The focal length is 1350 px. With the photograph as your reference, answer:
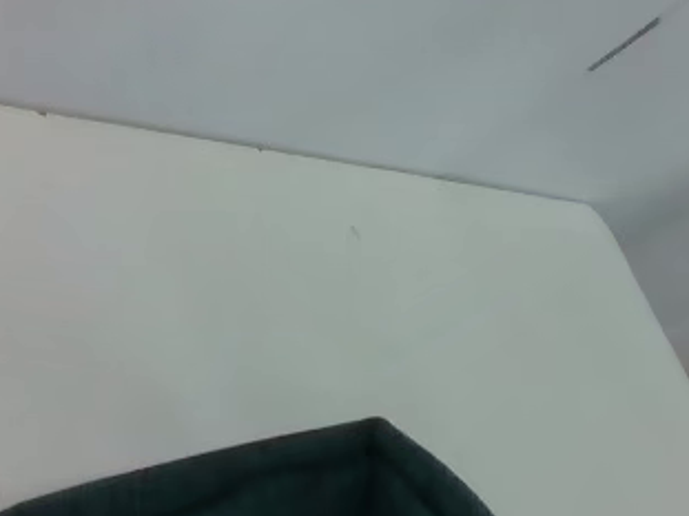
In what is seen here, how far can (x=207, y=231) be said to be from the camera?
0.564 meters

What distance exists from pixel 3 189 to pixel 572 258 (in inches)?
18.05

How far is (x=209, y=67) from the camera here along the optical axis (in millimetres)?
538

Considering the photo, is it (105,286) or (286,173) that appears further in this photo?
(286,173)

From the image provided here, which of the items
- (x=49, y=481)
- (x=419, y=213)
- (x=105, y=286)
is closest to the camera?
(x=49, y=481)

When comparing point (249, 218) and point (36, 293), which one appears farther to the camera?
point (249, 218)

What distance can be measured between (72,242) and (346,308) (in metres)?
0.160

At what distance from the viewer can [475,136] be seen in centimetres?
72.5

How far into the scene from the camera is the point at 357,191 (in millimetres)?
682

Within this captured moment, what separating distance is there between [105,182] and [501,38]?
20.3 cm

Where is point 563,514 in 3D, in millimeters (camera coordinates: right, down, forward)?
(111, 130, 673)

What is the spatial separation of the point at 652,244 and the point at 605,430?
0.356 m

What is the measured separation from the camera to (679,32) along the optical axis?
0.707m

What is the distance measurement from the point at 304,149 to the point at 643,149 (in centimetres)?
29.5

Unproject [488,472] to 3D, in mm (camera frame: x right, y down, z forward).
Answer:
(69, 103, 639)

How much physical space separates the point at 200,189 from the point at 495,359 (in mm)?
207

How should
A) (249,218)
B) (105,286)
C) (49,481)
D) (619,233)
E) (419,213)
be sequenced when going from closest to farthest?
(49,481) → (105,286) → (249,218) → (419,213) → (619,233)

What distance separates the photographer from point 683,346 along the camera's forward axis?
1520mm

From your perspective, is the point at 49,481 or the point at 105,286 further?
the point at 105,286

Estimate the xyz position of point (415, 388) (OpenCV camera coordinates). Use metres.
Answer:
(0.033, 0.061, 0.627)

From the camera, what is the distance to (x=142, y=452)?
18.34 inches

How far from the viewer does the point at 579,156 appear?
32.42 inches

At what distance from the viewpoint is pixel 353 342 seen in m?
0.606
